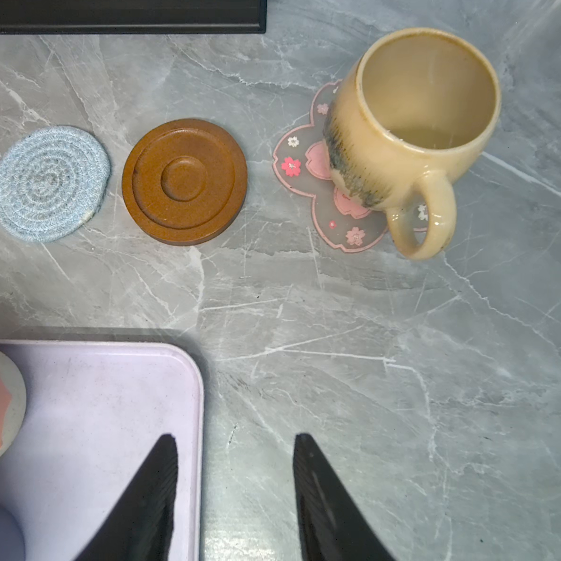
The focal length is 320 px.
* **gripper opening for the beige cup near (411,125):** 9.1cm.
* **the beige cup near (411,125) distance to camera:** 25.9cm.
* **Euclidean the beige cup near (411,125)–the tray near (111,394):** 31.2cm.
